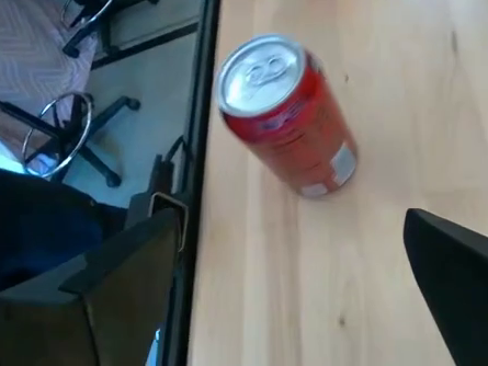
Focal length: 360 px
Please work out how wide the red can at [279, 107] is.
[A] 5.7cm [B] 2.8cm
A
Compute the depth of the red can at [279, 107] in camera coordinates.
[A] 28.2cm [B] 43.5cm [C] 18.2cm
C
